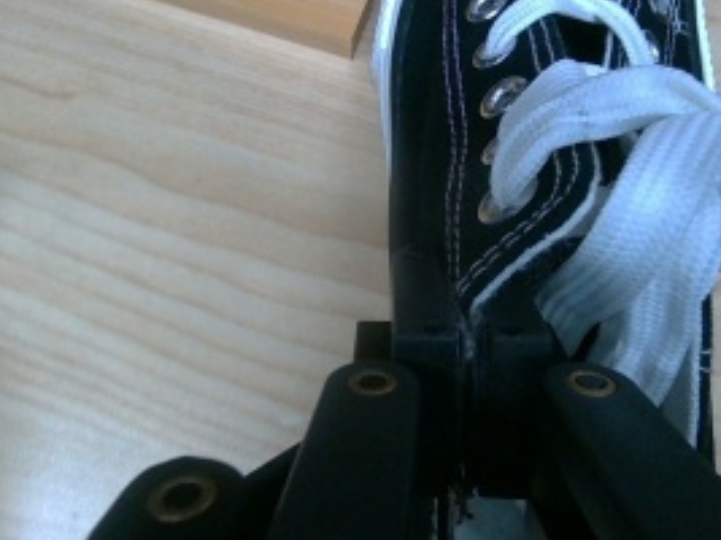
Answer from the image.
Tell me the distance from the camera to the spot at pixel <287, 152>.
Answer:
174 millimeters
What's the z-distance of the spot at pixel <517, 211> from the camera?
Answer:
104 millimeters
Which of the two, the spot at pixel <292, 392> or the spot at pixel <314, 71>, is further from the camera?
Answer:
The spot at pixel <314, 71>
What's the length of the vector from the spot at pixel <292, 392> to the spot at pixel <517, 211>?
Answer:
81 millimeters
